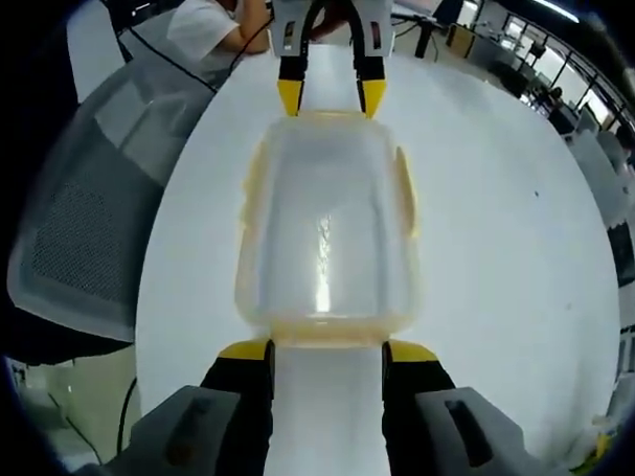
The z-distance from the camera to the surface at (473, 270) is 197 millimetres.
As far as I can tell, the surface at (424, 418) is 42 millimetres from the camera.
Along the camera's viewing axis, the surface at (161, 266) is 199 millimetres out.
A string stretched from the surface at (473, 270) to the surface at (300, 416) would measure 227 millimetres.
Along the camera's viewing axis, the surface at (275, 408) is 149 millimetres out.
Measured from the camera, the surface at (300, 416) is 146 millimetres away.
